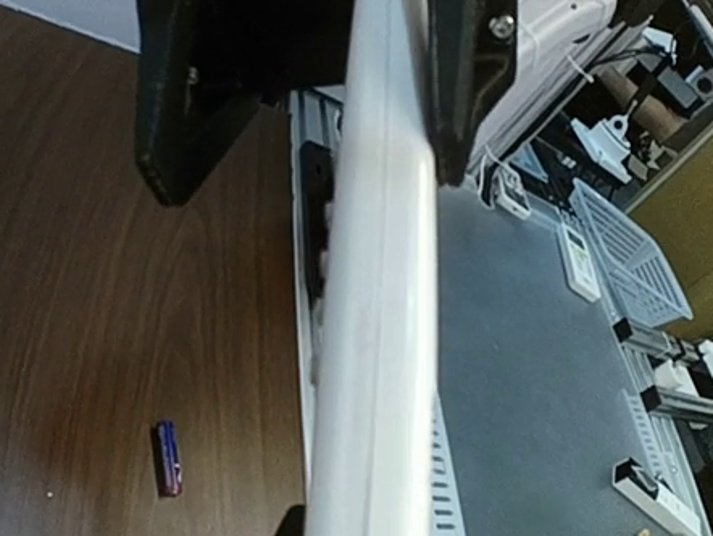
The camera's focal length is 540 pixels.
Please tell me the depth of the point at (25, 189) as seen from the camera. Looks like 334 millimeters.
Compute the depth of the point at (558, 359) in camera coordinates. Approximately 581 millimeters.
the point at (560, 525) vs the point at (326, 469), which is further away The point at (560, 525) is the more distant one.
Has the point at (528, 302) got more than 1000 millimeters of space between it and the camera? no
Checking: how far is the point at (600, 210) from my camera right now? Depth: 1045 millimeters.
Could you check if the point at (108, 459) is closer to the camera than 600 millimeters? yes
